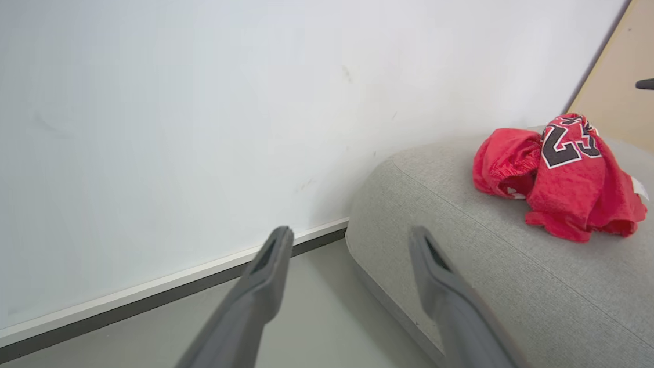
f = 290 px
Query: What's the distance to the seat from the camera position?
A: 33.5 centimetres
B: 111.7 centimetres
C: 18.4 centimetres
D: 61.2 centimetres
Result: A
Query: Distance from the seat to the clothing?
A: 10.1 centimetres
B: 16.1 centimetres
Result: B
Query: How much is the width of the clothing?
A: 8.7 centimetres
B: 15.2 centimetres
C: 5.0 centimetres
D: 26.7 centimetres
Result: B
